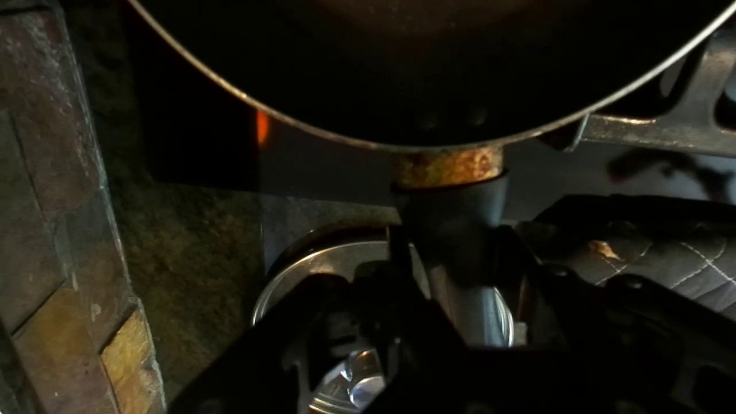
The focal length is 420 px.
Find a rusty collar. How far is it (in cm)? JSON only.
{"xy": [453, 168], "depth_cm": 13.8}
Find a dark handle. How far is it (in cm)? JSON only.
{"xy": [459, 212], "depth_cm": 14.4}
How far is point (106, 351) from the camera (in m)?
0.277
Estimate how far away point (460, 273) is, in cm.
15.6
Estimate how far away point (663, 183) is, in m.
0.250
